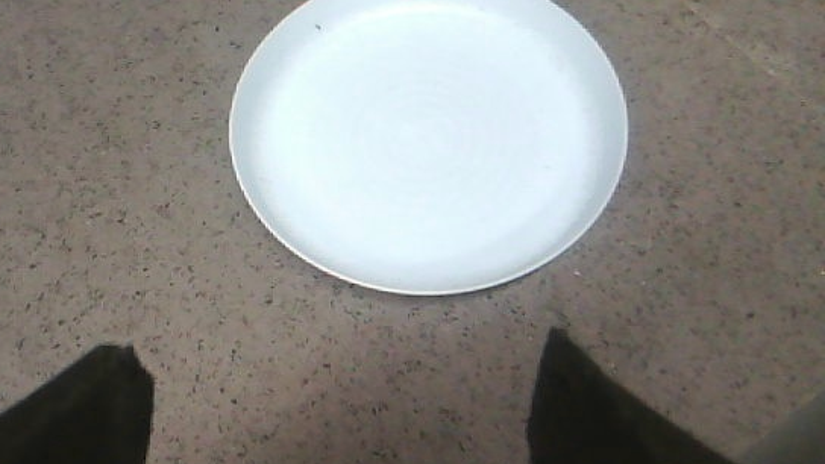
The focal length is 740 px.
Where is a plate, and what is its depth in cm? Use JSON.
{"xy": [428, 117], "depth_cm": 36.5}
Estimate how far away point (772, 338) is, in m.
0.309
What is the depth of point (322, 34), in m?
0.387
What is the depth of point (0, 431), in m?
0.085
